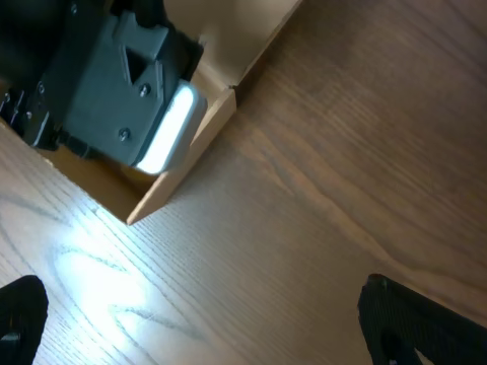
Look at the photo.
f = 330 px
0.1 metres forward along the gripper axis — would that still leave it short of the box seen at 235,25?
yes
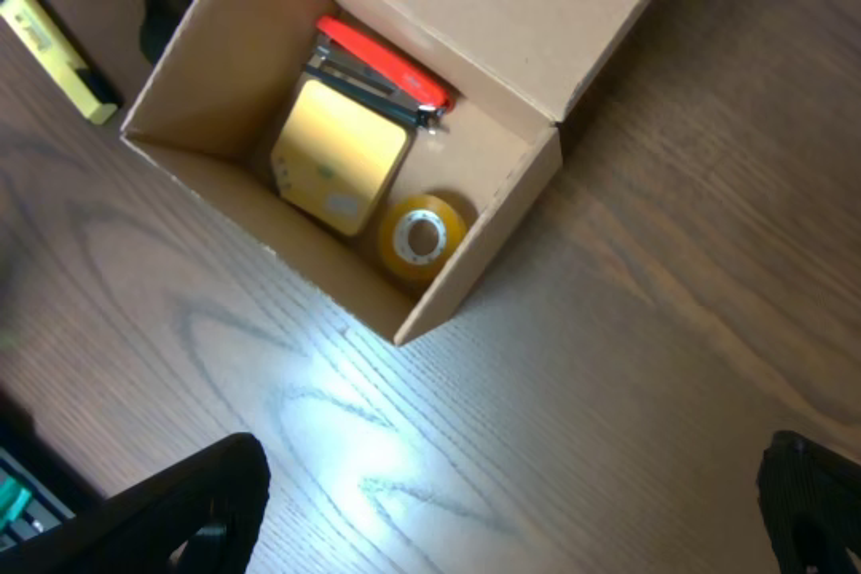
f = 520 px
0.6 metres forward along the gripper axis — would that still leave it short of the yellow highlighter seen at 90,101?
no
